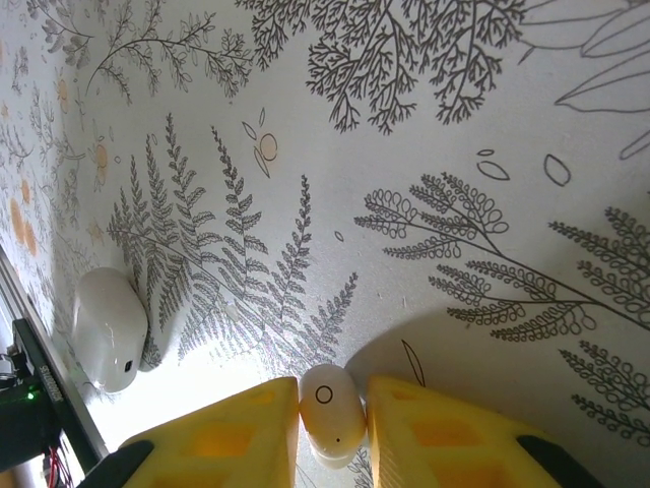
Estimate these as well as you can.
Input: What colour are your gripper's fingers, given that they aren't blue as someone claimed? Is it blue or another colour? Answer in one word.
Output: Yellow
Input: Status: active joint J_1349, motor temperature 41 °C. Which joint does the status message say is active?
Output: The active joint is J_1349.
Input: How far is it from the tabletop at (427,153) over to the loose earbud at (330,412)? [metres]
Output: approx. 0.060 m
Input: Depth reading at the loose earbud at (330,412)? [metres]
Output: approx. 0.089 m
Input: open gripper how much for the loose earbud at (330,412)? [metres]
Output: approx. 0.014 m
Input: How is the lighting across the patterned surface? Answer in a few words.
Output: Uneven, with a bright glare patch
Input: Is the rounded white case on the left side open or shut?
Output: The rounded white case looks shut.
